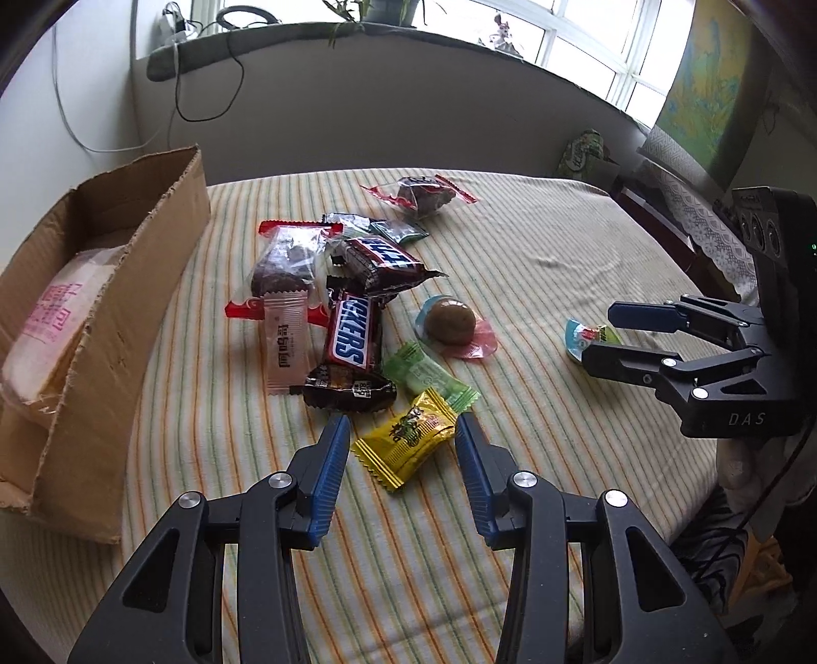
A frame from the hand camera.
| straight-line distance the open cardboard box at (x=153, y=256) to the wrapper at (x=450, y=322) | 7 in |
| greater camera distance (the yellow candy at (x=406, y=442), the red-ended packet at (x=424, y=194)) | the red-ended packet |
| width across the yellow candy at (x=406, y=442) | 1 in |
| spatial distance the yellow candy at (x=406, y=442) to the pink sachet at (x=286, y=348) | 3 in |
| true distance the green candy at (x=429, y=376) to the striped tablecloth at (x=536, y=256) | 6 in |
